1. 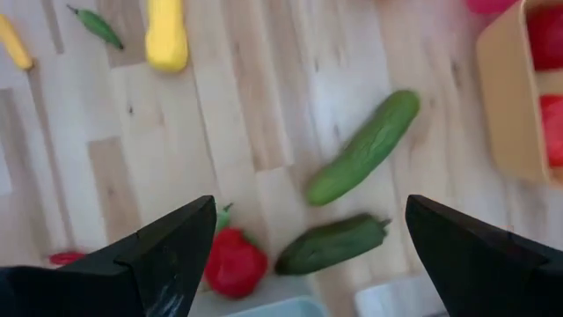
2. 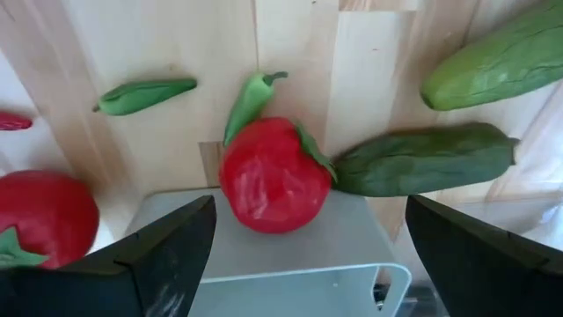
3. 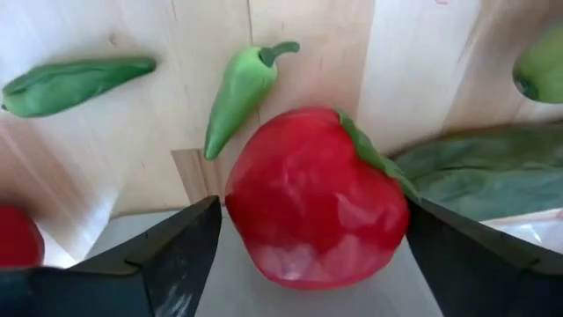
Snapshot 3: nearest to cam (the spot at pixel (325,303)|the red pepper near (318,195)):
The red pepper near (318,195).
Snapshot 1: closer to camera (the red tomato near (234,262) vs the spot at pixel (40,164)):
The red tomato near (234,262).
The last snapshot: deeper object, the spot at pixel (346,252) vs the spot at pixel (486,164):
The spot at pixel (486,164).
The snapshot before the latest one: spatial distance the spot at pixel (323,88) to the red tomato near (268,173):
6.8 centimeters.
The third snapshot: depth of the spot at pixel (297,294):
11.7 centimeters.
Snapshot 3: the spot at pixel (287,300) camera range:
11.5 centimeters.
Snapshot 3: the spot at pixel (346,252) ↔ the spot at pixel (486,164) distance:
8.7 centimeters.
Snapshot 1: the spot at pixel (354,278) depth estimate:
33.3 centimeters.
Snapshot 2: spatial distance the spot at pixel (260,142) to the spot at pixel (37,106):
13.7 centimeters.
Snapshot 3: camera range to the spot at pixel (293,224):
8.6 centimeters.
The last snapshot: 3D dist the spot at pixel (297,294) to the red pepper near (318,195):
5.6 centimeters.
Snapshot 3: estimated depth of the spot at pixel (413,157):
13.6 centimeters.
